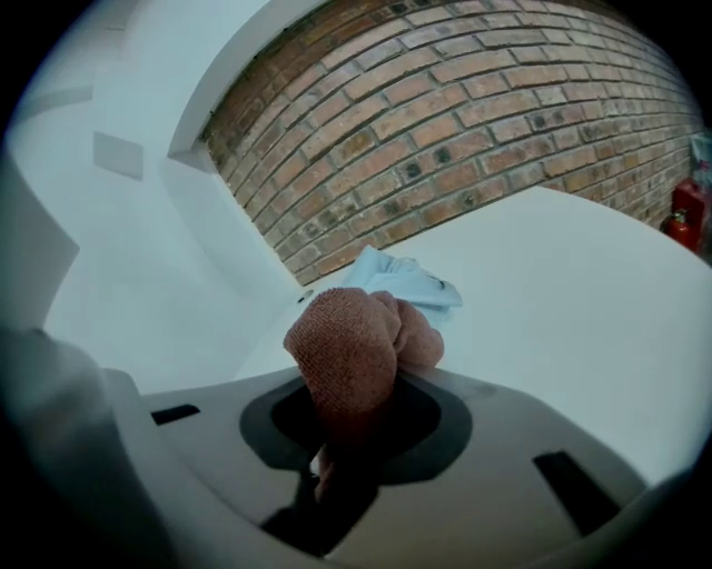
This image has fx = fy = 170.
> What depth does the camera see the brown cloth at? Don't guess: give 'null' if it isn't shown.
2.6 inches
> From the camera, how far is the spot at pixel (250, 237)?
21.0 inches
